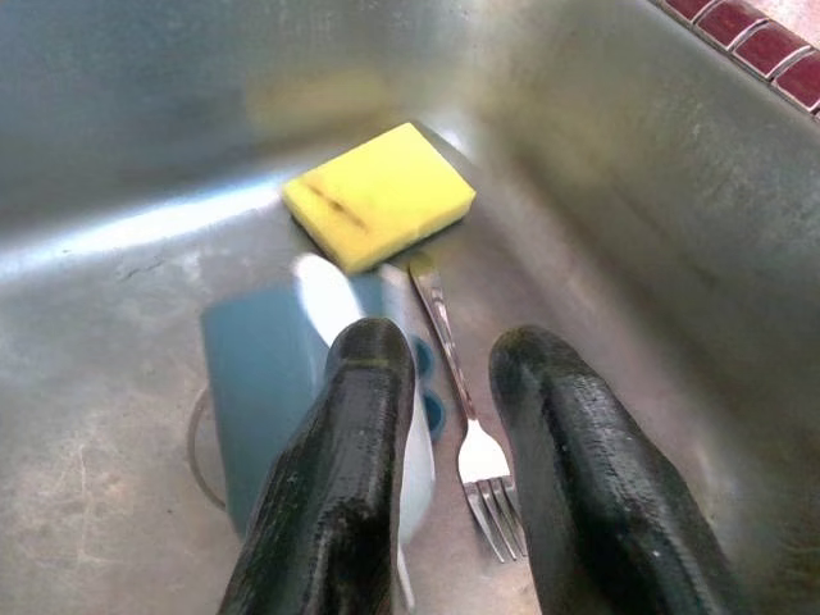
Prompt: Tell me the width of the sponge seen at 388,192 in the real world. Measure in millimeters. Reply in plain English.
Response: The estimated width of the sponge seen at 388,192 is 89 mm.

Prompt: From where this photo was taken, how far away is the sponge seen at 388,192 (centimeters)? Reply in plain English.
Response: The z-distance from the camera to the sponge seen at 388,192 is 28.8 cm.

